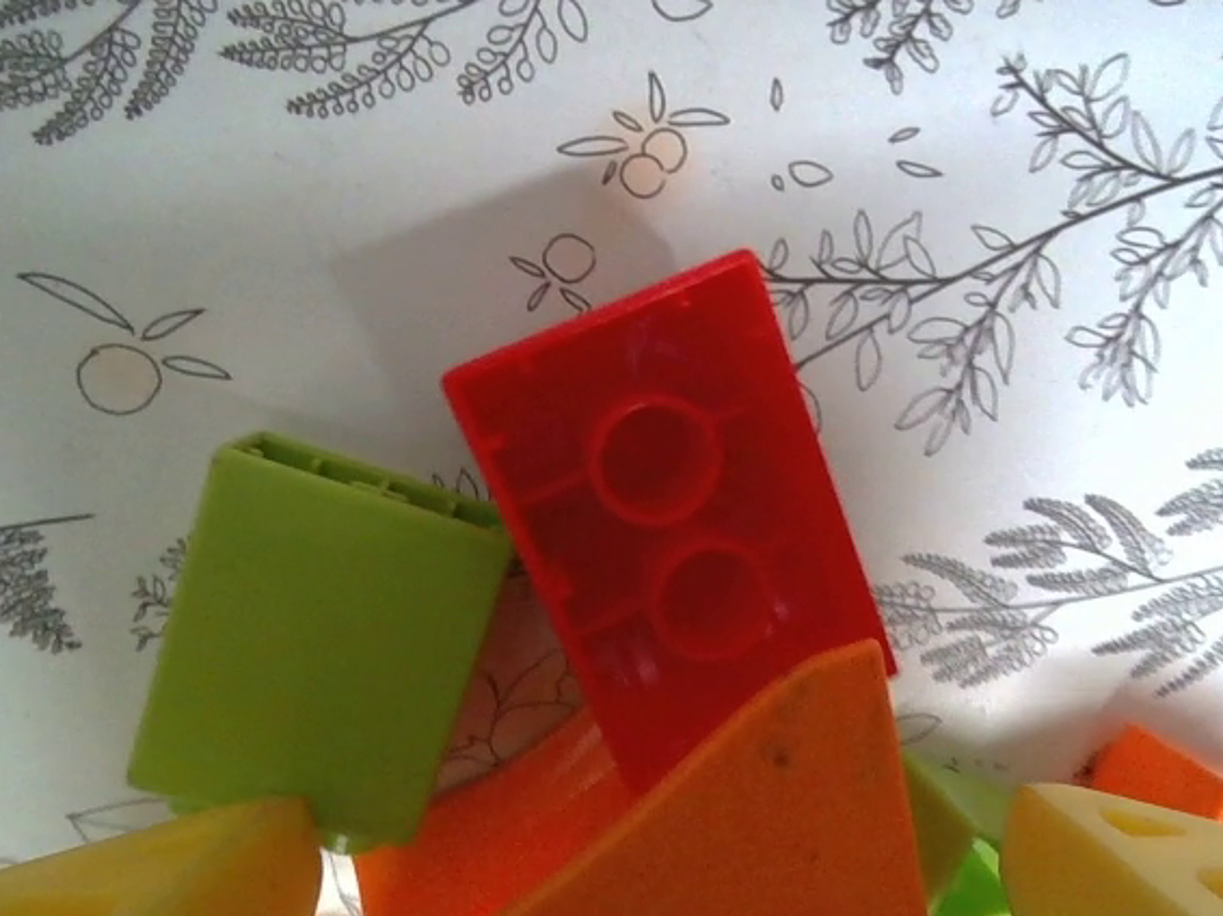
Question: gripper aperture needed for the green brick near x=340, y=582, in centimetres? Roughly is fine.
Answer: Looks like 3 cm.

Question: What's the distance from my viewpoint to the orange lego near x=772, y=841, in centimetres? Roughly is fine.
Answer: The depth is 9 cm.

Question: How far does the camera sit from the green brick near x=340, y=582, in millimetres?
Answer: About 87 mm from the camera.

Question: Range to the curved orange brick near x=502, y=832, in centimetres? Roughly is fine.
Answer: I'd say 10 cm.

